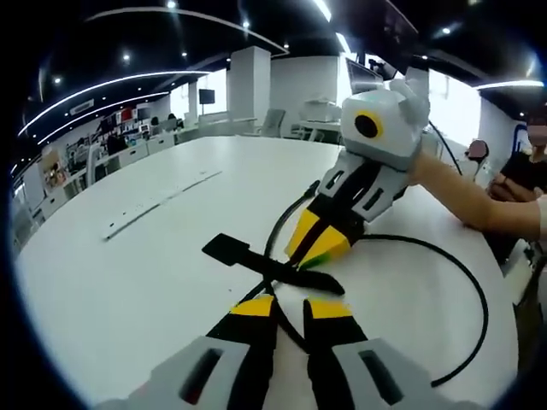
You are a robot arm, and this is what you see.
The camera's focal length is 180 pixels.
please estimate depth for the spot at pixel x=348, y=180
About 17.0 cm.

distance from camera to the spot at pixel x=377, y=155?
Somewhere near 14.9 cm.

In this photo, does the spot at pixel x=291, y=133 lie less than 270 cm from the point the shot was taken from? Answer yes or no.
No.

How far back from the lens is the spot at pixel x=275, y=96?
426.0 cm from the camera.

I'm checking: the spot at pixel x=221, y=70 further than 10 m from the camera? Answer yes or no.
No.

